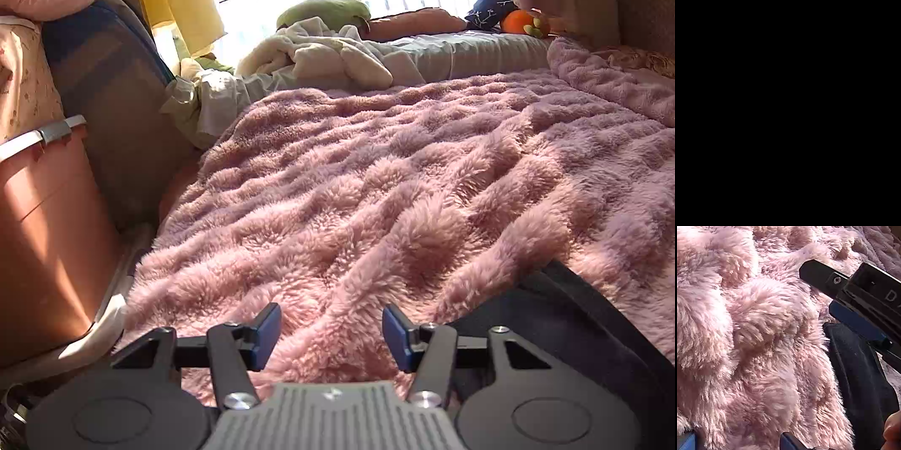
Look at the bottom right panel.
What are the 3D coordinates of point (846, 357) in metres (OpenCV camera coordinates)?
(0.060, 0.019, 0.277)

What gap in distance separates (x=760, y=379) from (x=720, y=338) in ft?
0.129

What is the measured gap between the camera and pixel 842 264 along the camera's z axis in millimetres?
395

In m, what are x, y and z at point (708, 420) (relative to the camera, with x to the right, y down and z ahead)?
(-0.045, 0.047, 0.143)

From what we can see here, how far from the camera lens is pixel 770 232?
0.956 feet

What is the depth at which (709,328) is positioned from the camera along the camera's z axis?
5.77 inches

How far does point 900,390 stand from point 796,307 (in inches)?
9.36

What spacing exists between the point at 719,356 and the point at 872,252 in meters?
0.828

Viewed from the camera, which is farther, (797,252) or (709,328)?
(797,252)

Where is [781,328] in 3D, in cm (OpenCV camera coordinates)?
(-0.6, -0.7, 19.7)

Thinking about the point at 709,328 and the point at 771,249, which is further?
the point at 771,249

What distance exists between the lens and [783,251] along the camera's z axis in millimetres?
301

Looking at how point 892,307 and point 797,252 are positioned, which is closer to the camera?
point 892,307

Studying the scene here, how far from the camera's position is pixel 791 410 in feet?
0.587

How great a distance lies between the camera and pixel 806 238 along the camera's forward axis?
343 mm

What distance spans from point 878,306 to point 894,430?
3.24 inches

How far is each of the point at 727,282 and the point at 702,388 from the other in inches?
3.53

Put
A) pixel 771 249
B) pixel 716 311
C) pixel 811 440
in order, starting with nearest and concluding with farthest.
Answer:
1. pixel 716 311
2. pixel 811 440
3. pixel 771 249

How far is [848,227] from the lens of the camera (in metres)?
0.722

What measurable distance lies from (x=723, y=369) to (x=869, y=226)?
41.22 inches

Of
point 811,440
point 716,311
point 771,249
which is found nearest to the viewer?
point 716,311

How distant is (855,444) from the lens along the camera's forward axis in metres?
0.231

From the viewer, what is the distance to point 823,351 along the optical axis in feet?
0.829
